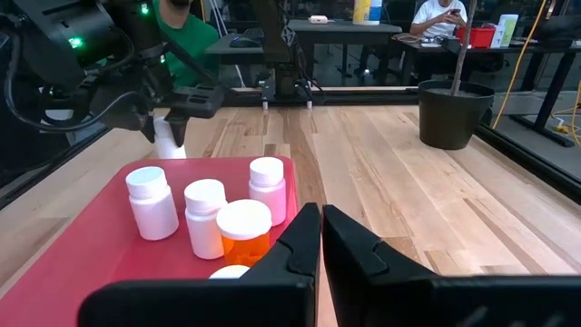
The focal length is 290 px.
> From which side should air be blown at the pill bottle at (150, 190) to move it away from the photo's middle, left or right?
A. right B. left
A
> To avoid crossing, the arm entering from the image's left edge should take which object, the white cap at (242, 218) or the pill bottle at (150, 190)?
A. the pill bottle B. the white cap
A
